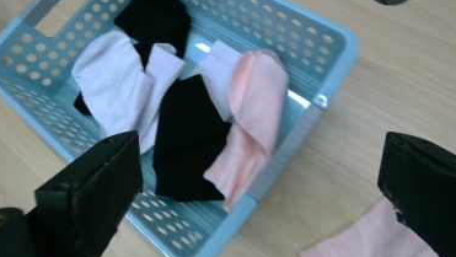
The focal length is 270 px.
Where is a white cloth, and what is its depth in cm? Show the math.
Pixel: (123, 90)
Opposite edges: (100, 136), (135, 51)
Apparent size = √((135 − 100)² + (136 − 51)²) = 92 px
Real size ≈ 10.4 cm
Distance = focal length × real size / apparent size = 270 × 10.4 / 92 = 30.5 cm
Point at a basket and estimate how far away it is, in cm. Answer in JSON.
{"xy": [241, 15], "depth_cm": 27.1}
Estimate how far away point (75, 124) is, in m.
0.288
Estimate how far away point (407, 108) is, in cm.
25.9
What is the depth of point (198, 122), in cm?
26.1
